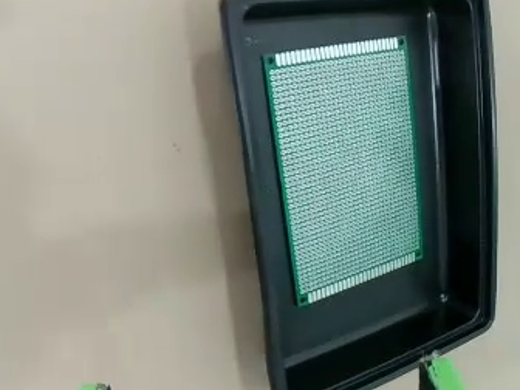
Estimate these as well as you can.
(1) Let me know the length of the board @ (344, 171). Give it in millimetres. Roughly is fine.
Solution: 114 mm
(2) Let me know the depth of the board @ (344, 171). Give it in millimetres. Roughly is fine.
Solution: 254 mm
